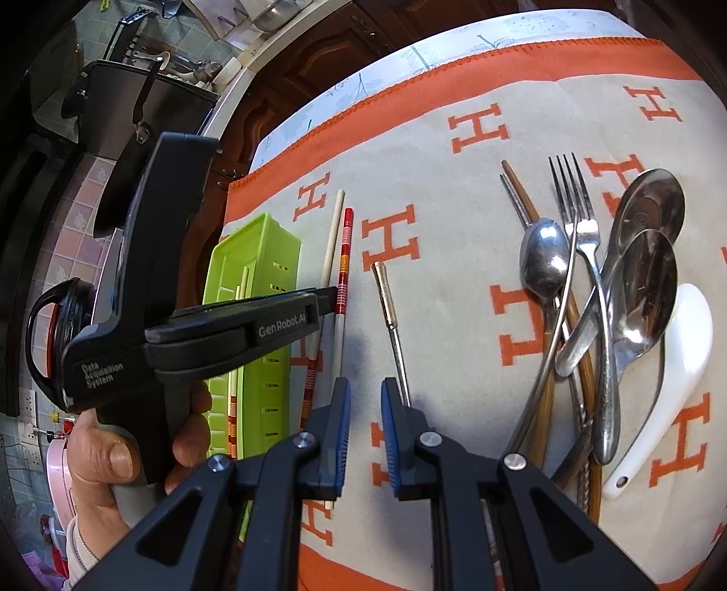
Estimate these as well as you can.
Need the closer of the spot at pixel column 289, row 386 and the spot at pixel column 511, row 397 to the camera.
the spot at pixel column 511, row 397
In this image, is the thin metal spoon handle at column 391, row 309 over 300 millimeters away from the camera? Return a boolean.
false
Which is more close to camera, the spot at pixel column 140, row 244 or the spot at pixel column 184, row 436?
the spot at pixel column 140, row 244
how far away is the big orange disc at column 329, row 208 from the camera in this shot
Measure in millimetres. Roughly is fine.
not in view
